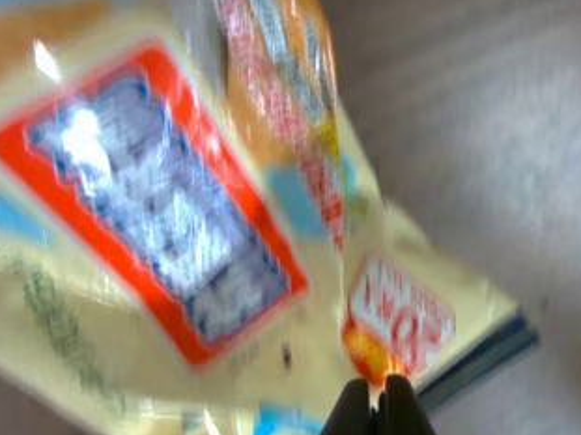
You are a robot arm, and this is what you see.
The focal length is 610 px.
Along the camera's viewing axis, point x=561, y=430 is 27.9 cm out.
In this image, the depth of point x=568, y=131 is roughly 22.0 cm.
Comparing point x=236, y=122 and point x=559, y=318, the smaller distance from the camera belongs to point x=236, y=122.
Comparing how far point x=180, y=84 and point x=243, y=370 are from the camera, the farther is point x=243, y=370.
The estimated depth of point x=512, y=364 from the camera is 25.3 cm.
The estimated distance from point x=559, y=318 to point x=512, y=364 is 2.9 cm.
